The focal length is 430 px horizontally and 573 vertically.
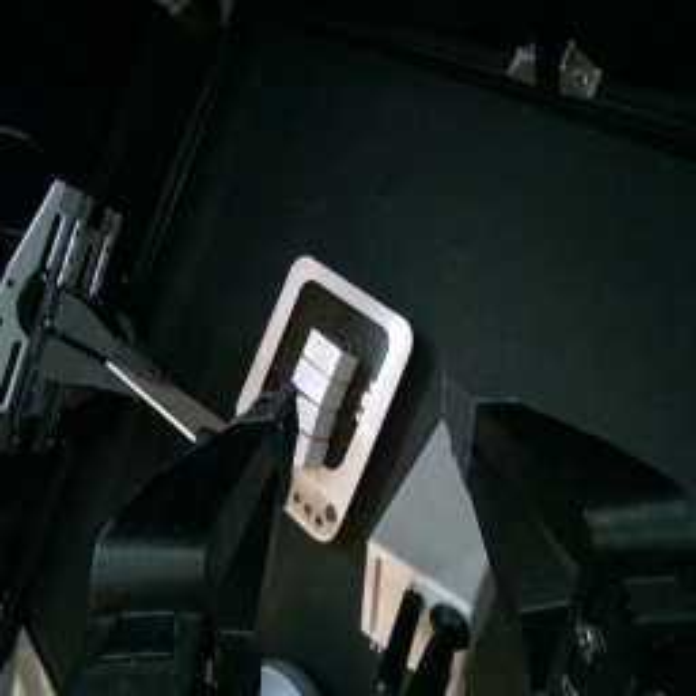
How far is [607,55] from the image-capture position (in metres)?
0.360

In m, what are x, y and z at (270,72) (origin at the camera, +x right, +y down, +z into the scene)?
(-0.109, -0.281, 0.582)

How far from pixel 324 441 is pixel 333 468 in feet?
0.075

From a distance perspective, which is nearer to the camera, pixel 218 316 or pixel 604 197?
pixel 604 197

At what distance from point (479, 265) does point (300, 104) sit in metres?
0.291

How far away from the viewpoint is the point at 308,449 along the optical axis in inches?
15.32

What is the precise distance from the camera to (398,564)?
0.876 feet

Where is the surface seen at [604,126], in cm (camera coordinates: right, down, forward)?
(22.7, -14.7, 37.7)

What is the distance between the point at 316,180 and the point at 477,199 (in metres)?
0.195

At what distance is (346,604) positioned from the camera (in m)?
0.415

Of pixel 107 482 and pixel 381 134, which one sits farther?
pixel 107 482

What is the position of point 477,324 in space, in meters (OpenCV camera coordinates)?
(0.119, -0.015, 0.401)

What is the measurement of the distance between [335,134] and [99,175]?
393 millimetres

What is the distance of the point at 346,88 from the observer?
516 mm

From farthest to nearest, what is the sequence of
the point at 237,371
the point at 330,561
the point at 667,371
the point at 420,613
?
the point at 237,371
the point at 330,561
the point at 667,371
the point at 420,613

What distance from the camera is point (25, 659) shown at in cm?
62.7

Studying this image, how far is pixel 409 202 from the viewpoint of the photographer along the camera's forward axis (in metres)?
0.454

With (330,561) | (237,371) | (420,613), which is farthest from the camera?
(237,371)

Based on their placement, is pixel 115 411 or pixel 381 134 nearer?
pixel 381 134

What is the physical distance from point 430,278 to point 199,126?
41.3 cm

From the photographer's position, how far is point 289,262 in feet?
1.686

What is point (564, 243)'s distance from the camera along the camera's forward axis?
0.378m

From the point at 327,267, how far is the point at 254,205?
0.458 feet
